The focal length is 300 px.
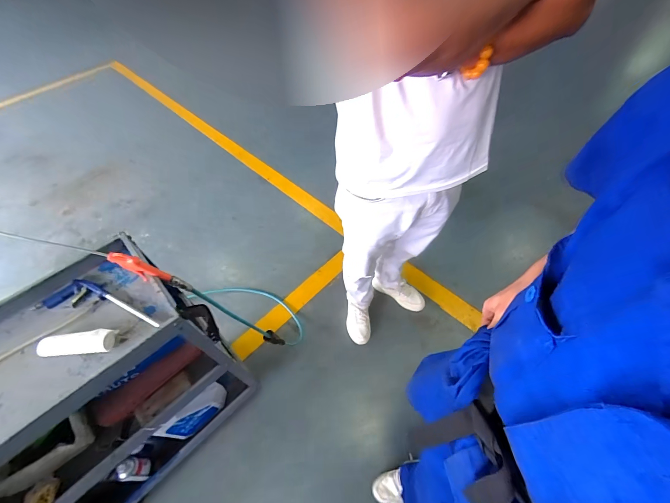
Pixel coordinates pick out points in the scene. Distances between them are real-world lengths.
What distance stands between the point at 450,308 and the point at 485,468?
123.7cm

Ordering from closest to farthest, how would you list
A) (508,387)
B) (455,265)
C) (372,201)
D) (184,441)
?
1. (508,387)
2. (372,201)
3. (184,441)
4. (455,265)

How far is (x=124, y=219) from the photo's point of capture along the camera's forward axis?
6.868ft

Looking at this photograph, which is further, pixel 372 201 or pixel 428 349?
pixel 428 349

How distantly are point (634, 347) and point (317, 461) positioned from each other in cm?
126.1

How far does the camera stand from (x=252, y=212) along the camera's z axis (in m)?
1.95

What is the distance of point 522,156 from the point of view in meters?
1.85

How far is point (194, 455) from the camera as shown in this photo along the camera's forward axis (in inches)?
46.67

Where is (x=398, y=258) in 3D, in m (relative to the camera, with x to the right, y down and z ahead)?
(0.263, 0.028, 1.224)

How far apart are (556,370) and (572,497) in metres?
0.09

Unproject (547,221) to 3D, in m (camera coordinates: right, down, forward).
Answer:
(1.391, -0.199, 1.934)

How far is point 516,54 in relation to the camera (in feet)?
1.65

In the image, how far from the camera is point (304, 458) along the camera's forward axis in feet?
3.80

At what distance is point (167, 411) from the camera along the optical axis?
88.6 centimetres

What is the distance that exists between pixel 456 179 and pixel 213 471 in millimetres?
1374

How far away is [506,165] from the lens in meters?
1.82

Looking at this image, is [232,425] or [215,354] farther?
[232,425]

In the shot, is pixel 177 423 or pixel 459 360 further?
pixel 177 423

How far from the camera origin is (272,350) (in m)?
1.40

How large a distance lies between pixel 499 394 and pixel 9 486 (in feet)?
3.97

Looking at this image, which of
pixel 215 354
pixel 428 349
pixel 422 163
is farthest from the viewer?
pixel 428 349

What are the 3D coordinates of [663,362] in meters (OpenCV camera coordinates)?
(0.179, 0.060, 0.161)

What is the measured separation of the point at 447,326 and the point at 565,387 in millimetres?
1296
